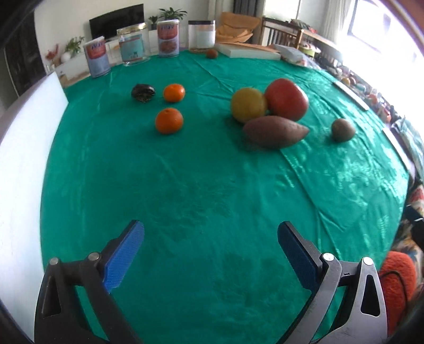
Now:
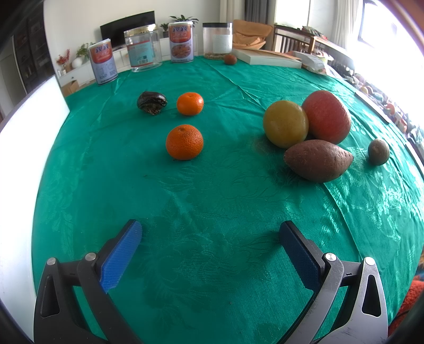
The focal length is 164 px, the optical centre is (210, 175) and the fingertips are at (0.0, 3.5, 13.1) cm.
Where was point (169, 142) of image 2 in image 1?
[157, 121]
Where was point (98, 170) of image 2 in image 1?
[101, 145]
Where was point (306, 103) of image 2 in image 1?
[268, 89]
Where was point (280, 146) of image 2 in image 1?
[242, 122]
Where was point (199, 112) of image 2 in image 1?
[181, 99]
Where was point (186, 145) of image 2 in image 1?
[170, 121]
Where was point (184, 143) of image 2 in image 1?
[168, 120]
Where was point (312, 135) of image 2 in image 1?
[270, 113]
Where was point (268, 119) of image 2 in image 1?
[233, 102]
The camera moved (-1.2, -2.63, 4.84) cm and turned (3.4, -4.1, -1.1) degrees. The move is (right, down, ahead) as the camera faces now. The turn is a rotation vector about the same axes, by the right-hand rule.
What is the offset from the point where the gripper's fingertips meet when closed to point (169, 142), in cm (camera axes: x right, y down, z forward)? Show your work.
Same point in image 1: (157, 121)
Lens distortion: too large to triangulate
Depth by eye ≈ 13.9 cm
Right of the camera ≈ -3.6 cm
Down from the camera ≈ -2.9 cm
From the fingertips = (right, down, depth) − fingertips = (-3.6, -2.9, 13.9) − (0.0, 3.5, 13.1) = (-3.6, -6.4, 0.8) cm
Between the fingers? no
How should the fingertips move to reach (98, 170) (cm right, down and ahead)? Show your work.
Same point in image 1: (101, 145)
Lens distortion: too large to triangulate
Depth by eye ≈ 14.5 cm
Right of the camera ≈ -11.9 cm
Down from the camera ≈ -0.6 cm
From the fingertips = (right, down, depth) − fingertips = (-11.9, -0.6, 14.5) − (0.0, 3.5, 13.1) = (-11.9, -4.1, 1.4) cm
Between the fingers? no
